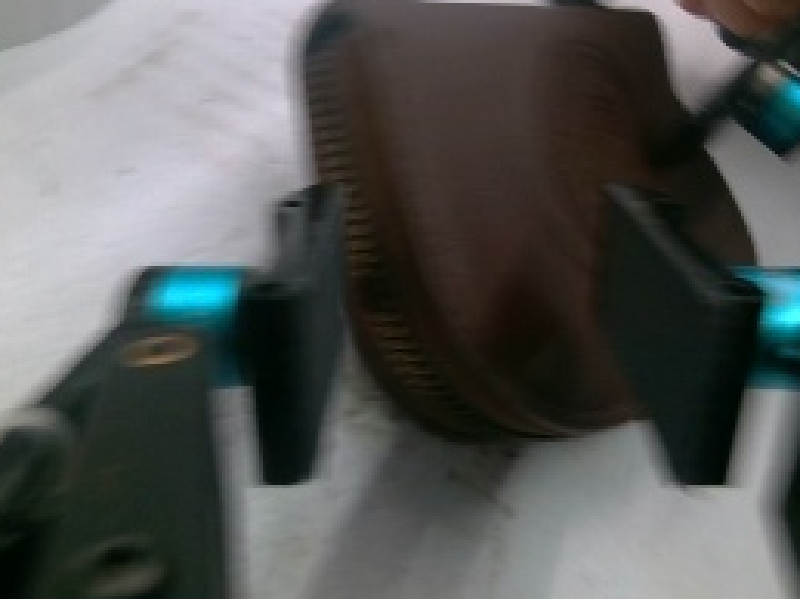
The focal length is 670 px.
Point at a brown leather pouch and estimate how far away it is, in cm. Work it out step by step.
Position in the image: (489, 106)
Opposite edges: (487, 6), (585, 430)
Apparent span = √((585 - 487)² + (430 - 6)²) = 435 px
Actual span ≈ 8.5 cm
Depth = focal length × actual span / apparent span = 670 × 8.5 / 435 = 13.1 cm
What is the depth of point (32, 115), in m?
0.144
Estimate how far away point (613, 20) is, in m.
0.165
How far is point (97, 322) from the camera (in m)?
0.118
